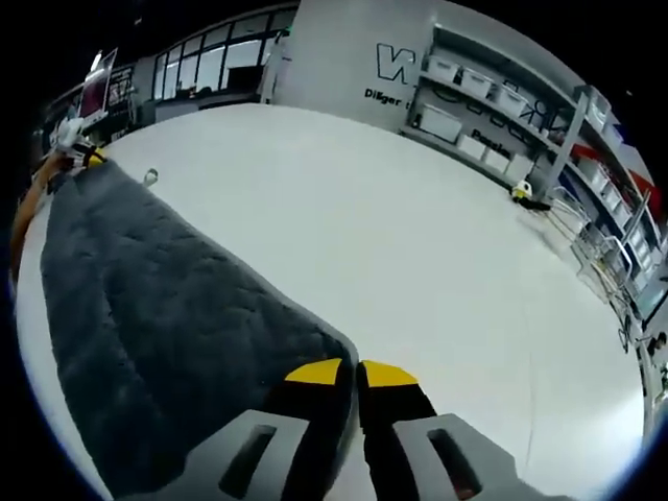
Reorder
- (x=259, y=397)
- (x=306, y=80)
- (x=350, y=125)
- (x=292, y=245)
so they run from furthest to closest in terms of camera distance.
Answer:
(x=306, y=80) → (x=350, y=125) → (x=292, y=245) → (x=259, y=397)

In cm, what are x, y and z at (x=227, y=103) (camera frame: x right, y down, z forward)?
(-132.3, -175.0, 173.8)

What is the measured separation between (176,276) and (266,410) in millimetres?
121

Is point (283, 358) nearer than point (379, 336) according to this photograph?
Yes

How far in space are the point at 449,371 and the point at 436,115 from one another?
2.180 m

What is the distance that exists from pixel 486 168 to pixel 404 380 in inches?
83.98

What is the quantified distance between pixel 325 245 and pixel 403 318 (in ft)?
0.299

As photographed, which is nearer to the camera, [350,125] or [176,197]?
[176,197]

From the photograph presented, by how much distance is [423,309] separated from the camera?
167 millimetres

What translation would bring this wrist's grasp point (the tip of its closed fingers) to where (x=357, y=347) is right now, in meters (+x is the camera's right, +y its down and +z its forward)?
(-0.004, -0.001, 0.004)

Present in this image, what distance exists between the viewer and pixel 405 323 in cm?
15.4

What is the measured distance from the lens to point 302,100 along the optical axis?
7.068 feet

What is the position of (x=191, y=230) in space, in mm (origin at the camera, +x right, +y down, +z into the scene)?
(-138, -27, 162)

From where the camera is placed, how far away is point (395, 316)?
156 millimetres

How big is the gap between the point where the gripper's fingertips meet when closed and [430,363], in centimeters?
5.0

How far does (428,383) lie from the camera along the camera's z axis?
121 millimetres

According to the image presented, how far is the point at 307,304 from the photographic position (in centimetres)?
14.7

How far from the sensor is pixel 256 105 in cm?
85.3

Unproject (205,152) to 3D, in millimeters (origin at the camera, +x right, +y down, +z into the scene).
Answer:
(-252, -193, 303)

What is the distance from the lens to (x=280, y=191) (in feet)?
0.810

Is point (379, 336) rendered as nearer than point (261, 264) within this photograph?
Yes

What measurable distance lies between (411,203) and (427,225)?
0.057 meters

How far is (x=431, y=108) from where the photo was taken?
156.8 cm

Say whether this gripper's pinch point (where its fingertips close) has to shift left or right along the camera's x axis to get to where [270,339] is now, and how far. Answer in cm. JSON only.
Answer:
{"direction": "left", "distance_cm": 5.4}

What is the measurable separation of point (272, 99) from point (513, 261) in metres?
3.042

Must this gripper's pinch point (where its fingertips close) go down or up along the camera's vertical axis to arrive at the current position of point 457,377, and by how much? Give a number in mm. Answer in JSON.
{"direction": "down", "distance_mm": 29}

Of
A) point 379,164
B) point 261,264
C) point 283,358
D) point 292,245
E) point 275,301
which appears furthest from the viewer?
point 379,164
